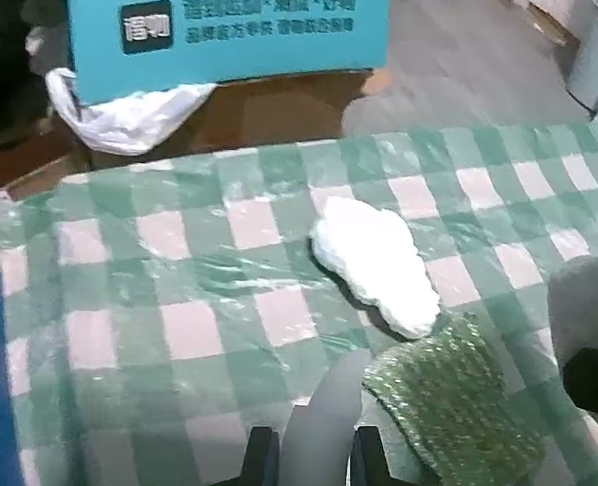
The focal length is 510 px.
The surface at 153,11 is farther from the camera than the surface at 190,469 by 8.6 inches.
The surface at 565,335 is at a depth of 5.5 inches.
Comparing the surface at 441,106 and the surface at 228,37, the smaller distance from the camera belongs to the surface at 228,37.
